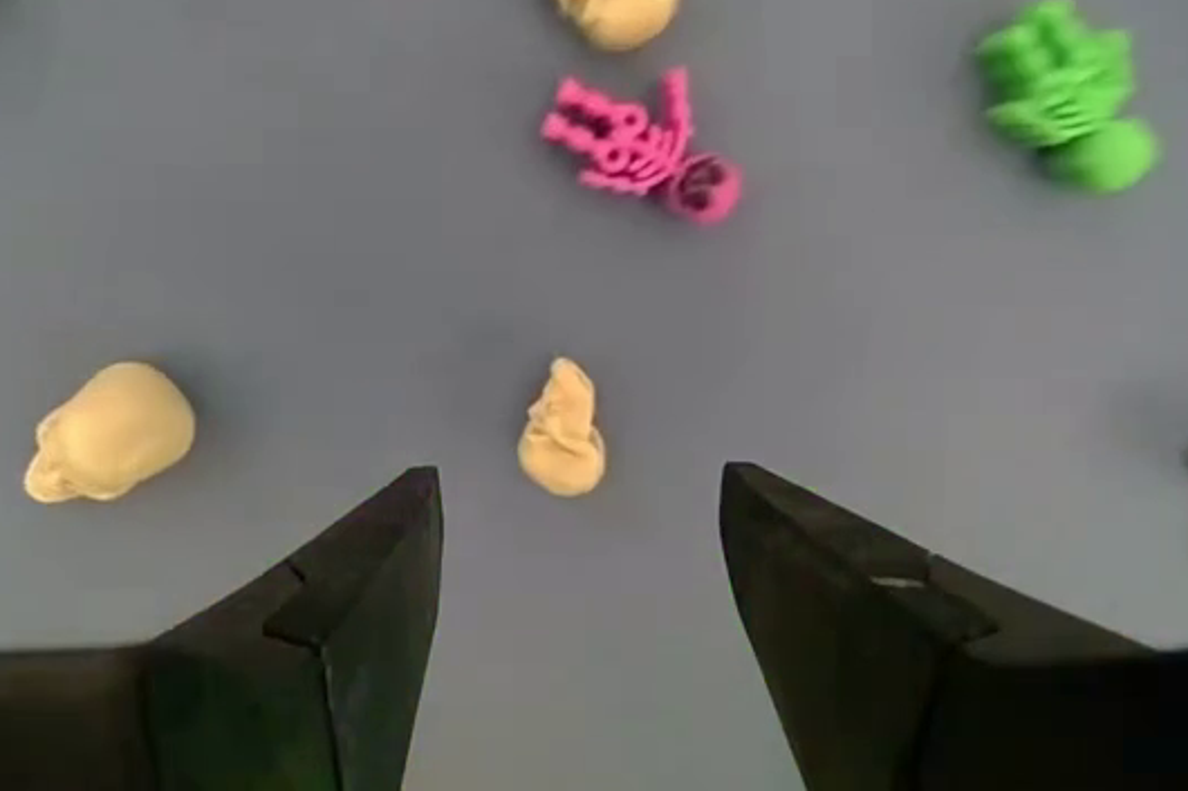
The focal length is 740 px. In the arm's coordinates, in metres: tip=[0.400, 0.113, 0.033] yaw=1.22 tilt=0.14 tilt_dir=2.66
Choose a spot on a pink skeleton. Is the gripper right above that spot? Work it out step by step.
Pink skeleton: at (639, 162)
Going straight down, the gripper lands at: (565, 460)
Offset right in the image ≈ 0.010 m
Offset up in the image ≈ 0.051 m
Image right, in the arm's axes = (cos(yaw), sin(yaw)) = (cos(1.22), sin(1.22)) = (0.344, 0.939)
Image up, in the arm's axes = (-sin(yaw), cos(yaw)) = (-0.939, 0.344)
Move = offset right × image right + offset up × image up = 0.010 × (0.344, 0.939) + 0.051 × (-0.939, 0.344) = (-0.044, 0.027) m
Target = tip + move = (0.400, 0.113) + (-0.044, 0.027) = (0.356, 0.140) m
Distance to move = √((-0.044)² + 0.027²) = 0.052 m
Lined up (within 0.02 m)? 0.052 ≥ 0.02, so no
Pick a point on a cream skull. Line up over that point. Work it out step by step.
Cream skull: at (117, 433)
Going straight down, the gripper lands at: (565, 460)
Offset right in the image ≈ -0.076 m
Offset up in the image ≈ 0.006 m
Image right, in the arm's axes = (cos(yaw), sin(yaw)) = (cos(1.22), sin(1.22)) = (0.344, 0.939)
Image up, in the arm's axes = (-sin(yaw), cos(yaw)) = (-0.939, 0.344)
Move = offset right × image right + offset up × image up = -0.076 × (0.344, 0.939) + 0.006 × (-0.939, 0.344) = (-0.032, -0.069) m
Target = tip + move = (0.400, 0.113) + (-0.032, -0.069) = (0.368, 0.044) m
Distance to move = √((-0.032)² + (-0.069)²) = 0.076 m
Lined up before moving (within 0.02 m)? 0.076 ≥ 0.02, so no
